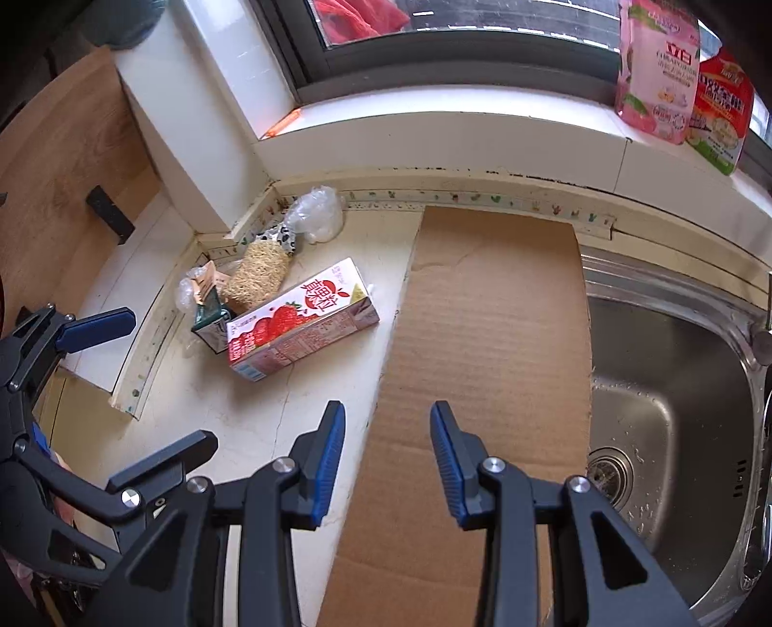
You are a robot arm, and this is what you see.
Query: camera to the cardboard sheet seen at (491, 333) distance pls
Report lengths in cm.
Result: 21.6 centimetres
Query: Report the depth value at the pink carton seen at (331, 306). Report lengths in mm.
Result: 227 millimetres
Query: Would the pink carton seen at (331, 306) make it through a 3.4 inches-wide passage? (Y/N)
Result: Y
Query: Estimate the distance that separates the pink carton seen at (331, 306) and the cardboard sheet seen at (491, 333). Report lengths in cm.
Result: 12.5 centimetres
